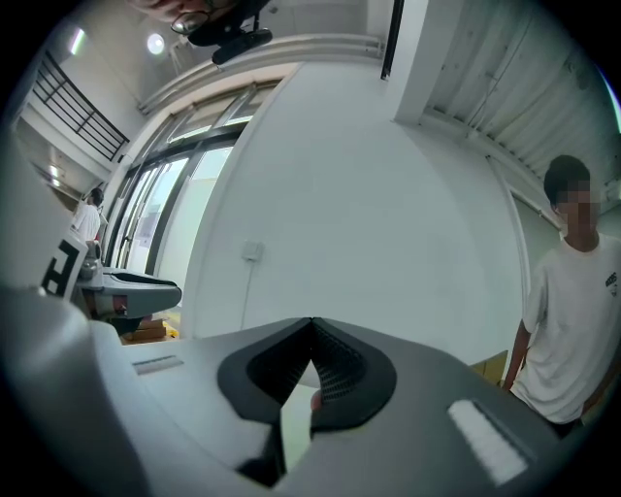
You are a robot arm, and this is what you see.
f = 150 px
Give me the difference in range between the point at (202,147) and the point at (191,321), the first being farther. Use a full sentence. Along the optical axis, the point at (202,147) is offset behind the point at (191,321) by 82.0 centimetres.
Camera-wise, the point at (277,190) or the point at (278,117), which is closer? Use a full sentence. Looking at the point at (277,190) and the point at (278,117), the camera sits closer to the point at (277,190).
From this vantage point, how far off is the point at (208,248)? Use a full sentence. The point at (208,248) lies at roughly 69.2 centimetres from the camera.
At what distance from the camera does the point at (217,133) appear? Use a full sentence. The camera sees the point at (217,133) at a depth of 133.9 centimetres.
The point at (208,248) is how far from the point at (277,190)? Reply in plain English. Straight-line distance, the point at (277,190) to the point at (208,248): 48.5 centimetres.
